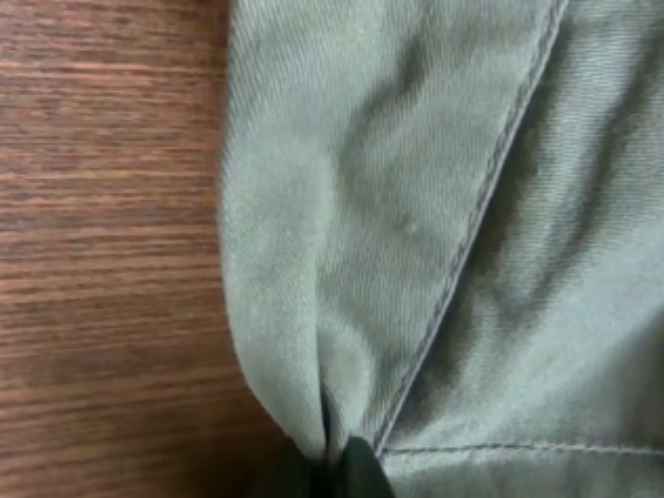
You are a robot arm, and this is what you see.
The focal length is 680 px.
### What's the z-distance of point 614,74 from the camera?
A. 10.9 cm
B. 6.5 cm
A

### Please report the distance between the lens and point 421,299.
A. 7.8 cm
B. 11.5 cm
B

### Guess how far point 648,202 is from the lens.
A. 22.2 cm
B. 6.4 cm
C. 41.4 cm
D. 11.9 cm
D

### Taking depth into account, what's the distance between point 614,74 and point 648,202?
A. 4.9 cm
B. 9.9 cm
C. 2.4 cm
C

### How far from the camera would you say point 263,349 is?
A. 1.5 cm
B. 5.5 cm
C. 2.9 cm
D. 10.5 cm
D

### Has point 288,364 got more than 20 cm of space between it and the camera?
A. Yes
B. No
B

